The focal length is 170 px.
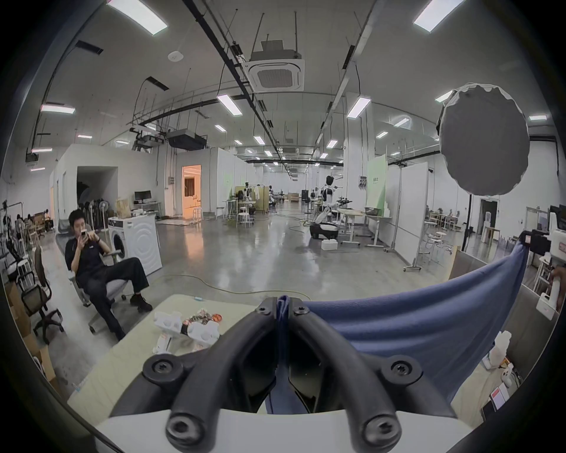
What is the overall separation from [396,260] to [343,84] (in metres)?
4.369

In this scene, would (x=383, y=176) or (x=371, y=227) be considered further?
(x=371, y=227)

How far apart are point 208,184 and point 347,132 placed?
565.5cm

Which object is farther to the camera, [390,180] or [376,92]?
[376,92]

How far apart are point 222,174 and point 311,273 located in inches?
226.65

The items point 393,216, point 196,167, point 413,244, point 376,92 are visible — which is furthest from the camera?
point 196,167

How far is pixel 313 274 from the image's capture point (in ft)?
7.485

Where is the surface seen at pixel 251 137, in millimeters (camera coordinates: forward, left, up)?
(6782, 1460, 4039)

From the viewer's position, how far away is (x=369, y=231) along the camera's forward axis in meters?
4.573

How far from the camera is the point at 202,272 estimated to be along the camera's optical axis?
2159 millimetres

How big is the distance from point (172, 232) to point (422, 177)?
5.916 meters

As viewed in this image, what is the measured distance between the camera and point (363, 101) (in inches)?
110.47

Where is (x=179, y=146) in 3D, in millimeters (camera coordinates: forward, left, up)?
(5384, 4165, 3226)

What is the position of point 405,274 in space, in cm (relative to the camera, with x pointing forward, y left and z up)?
(211.0, -192.2, -75.2)

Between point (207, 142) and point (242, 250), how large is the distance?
18.304ft

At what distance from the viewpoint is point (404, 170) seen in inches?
101.42

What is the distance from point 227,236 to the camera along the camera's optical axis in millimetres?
4047

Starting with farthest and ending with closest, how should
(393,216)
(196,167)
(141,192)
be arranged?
(196,167) > (141,192) > (393,216)

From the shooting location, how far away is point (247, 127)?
20.573ft

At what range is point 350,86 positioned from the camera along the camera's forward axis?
12.268 feet

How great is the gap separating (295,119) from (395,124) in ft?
13.911

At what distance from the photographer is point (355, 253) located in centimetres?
311.4

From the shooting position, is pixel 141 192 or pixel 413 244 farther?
pixel 141 192
